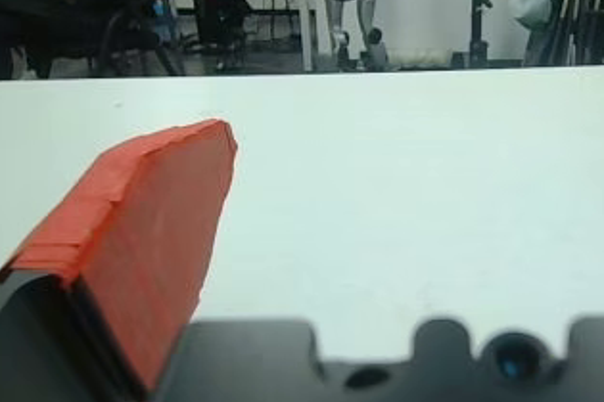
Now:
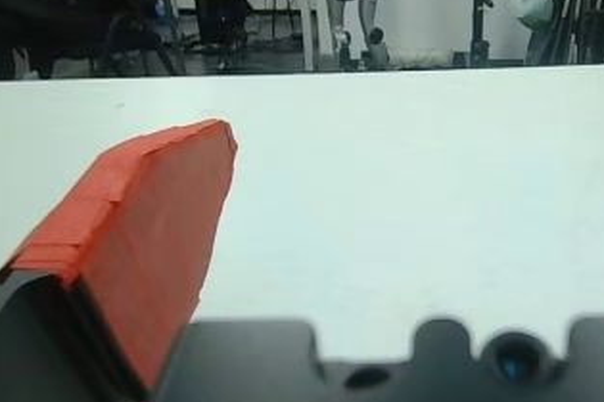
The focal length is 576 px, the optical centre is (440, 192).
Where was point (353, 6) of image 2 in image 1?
[352, 6]
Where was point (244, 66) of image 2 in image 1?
[243, 65]
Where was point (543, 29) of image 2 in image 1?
[542, 30]
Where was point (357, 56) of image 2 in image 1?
[356, 56]
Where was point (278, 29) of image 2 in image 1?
[277, 29]
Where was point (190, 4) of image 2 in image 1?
[189, 4]
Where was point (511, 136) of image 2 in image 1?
[509, 137]
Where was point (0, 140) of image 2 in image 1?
out of view
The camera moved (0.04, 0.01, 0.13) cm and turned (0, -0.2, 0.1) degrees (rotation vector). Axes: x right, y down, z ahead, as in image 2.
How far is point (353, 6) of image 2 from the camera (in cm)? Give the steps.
Match in image 1: (352, 6)
Lens distortion: small
With the camera's turn undone = (352, 6) rotated by (0, 0.2, -0.1) degrees = (354, 6)
Shift in x = 354 - 353 = 1 px, too small to triangulate
Depth: about 407.6 cm
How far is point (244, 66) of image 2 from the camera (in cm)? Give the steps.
Match in image 1: (243, 65)
Lens distortion: small
With the camera's turn undone = (243, 65) rotated by (0, 0.2, -0.1) degrees = (245, 65)
Shift in x = 245 - 244 = 1 px, too small to triangulate
Depth: about 398.5 cm
